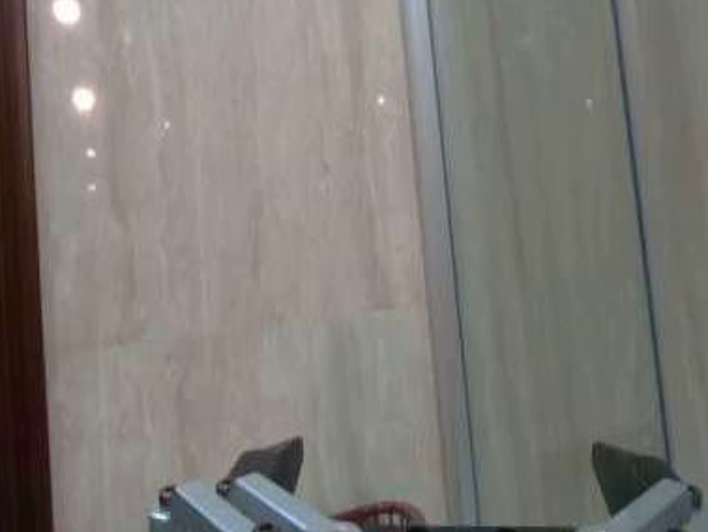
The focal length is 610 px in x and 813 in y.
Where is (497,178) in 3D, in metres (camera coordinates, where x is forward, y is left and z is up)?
(0.767, -0.184, 0.084)

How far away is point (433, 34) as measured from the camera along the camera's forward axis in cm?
87.6

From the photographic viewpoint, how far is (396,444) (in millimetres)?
813

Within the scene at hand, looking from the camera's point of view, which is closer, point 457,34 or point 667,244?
point 667,244

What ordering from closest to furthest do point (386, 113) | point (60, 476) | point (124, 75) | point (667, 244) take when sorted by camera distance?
point (667, 244)
point (60, 476)
point (124, 75)
point (386, 113)

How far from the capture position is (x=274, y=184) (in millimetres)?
810

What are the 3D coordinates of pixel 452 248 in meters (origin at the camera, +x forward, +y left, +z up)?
(0.837, -0.137, 0.019)

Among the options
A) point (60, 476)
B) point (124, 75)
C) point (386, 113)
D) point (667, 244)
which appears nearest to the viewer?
point (667, 244)

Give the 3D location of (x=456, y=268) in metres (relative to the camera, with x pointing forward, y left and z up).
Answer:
(0.833, -0.142, -0.003)

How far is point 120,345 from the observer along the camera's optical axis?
72.6 centimetres

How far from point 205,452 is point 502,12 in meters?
0.538

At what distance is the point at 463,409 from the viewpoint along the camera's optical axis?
810 millimetres

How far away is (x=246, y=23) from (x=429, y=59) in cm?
25.7

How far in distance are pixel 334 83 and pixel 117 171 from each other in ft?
0.960

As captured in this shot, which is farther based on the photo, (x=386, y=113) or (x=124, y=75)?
(x=386, y=113)

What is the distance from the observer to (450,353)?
0.826 metres

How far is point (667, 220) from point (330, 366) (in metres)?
0.434

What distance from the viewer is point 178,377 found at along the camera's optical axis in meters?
0.740

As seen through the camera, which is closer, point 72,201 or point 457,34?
point 72,201

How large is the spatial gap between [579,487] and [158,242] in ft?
1.732

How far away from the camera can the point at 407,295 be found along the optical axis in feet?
2.781

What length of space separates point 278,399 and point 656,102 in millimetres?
500

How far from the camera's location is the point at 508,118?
0.742 metres
